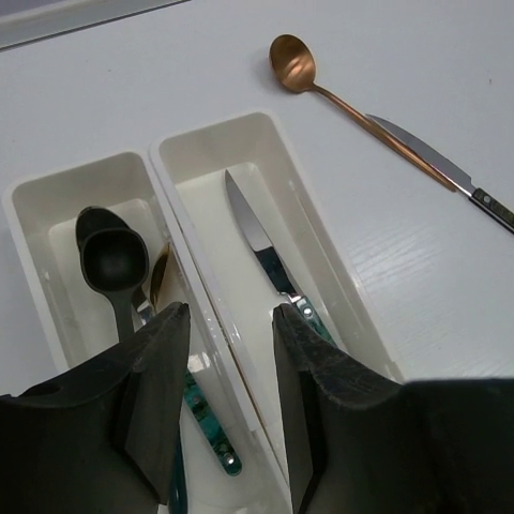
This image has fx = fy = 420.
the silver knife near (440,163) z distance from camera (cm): 38
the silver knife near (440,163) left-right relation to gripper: right
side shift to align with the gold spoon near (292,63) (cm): 5 to the right
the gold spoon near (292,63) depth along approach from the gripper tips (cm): 29
